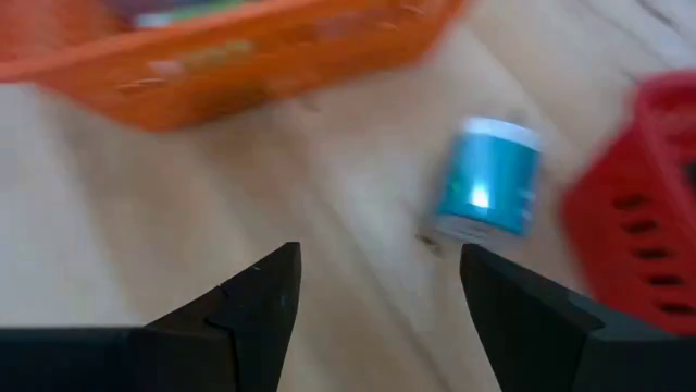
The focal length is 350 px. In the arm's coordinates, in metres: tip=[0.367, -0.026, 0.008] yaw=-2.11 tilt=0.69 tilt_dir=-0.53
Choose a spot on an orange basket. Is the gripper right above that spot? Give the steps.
Orange basket: at (219, 65)
Going straight down, the gripper lands at: (377, 269)
Gap right in the image ≈ -0.053 m
Gap up in the image ≈ 0.061 m
Image right, in the arm's axes = (cos(yaw), sin(yaw)) = (cos(-2.11), sin(-2.11)) = (-0.513, -0.858)
Image up, in the arm's axes = (-sin(yaw), cos(yaw)) = (0.858, -0.513)
Move = gap right × image right + gap up × image up = -0.053 × (-0.513, -0.858) + 0.061 × (0.858, -0.513) = (0.080, 0.014) m
Goal = tip + move = (0.367, -0.026) + (0.080, 0.014) = (0.447, -0.012) m
Length of the move = √(0.080² + 0.014²) = 0.081 m
Lined up (within 0.02 m)? 0.081 ≥ 0.02, so no
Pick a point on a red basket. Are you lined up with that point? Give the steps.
Red basket: at (642, 207)
Going straight down, the gripper lands at: (377, 269)
Gap right in the image ≈ 0.063 m
Gap up in the image ≈ 0.009 m
Image right, in the arm's axes = (cos(yaw), sin(yaw)) = (cos(-2.11), sin(-2.11)) = (-0.513, -0.858)
Image up, in the arm's axes = (-sin(yaw), cos(yaw)) = (0.858, -0.513)
Move = gap right × image right + gap up × image up = 0.063 × (-0.513, -0.858) + 0.009 × (0.858, -0.513) = (-0.025, -0.059) m
Goal = tip + move = (0.367, -0.026) + (-0.025, -0.059) = (0.342, -0.085) m
Length of the move = √((-0.025)² + (-0.059)²) = 0.064 m
Lined up (within 0.02 m)? 0.064 ≥ 0.02, so no
